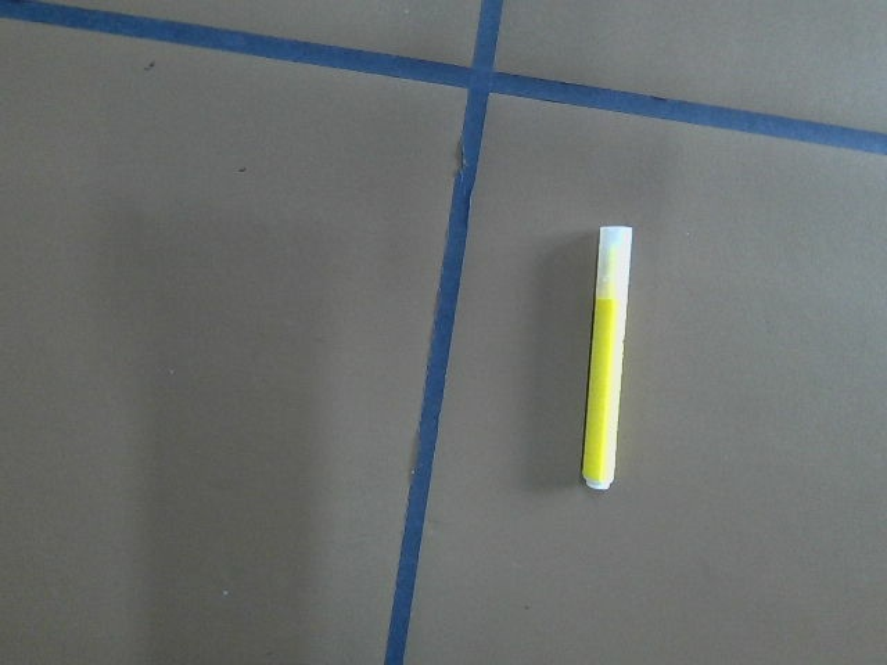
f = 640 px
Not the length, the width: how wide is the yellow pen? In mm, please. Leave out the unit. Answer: 16
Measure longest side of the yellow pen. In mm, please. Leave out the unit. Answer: 134
